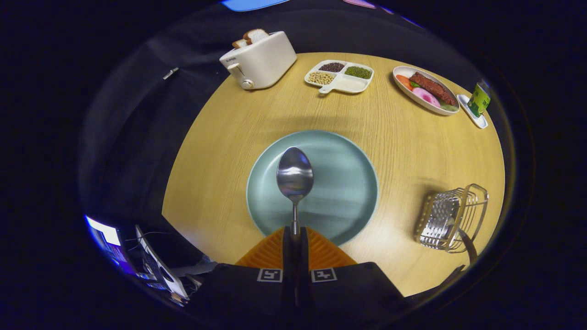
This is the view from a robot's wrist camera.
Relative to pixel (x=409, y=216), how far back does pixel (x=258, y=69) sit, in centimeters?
10.0 centimeters

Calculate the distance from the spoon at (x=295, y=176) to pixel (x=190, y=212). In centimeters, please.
31.7 centimeters

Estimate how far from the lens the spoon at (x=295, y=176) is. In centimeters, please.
15.5 centimeters

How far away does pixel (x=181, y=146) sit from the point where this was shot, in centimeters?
38.9 centimeters

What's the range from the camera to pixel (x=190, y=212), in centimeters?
29.0 centimeters

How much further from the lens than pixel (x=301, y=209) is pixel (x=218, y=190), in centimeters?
5.8 centimeters

